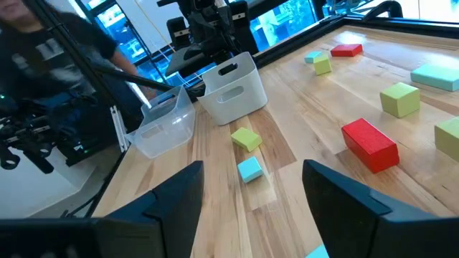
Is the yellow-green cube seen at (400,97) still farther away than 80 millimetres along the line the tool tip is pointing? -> yes
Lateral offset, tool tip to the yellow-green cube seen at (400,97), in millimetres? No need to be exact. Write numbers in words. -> one hundred ninety-seven millimetres right
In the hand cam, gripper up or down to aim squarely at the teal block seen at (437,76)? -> up
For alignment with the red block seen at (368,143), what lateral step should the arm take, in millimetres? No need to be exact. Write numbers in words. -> one hundred thirty-seven millimetres right
